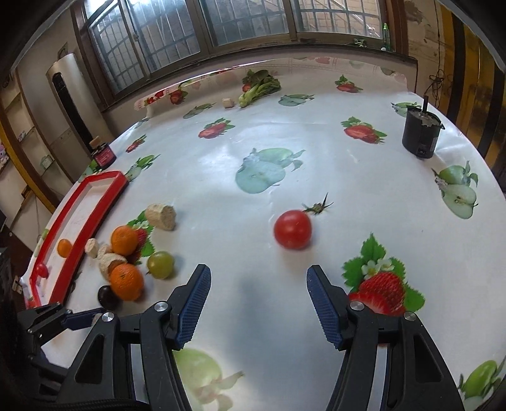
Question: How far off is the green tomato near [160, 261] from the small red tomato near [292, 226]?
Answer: It comes to 118 mm.

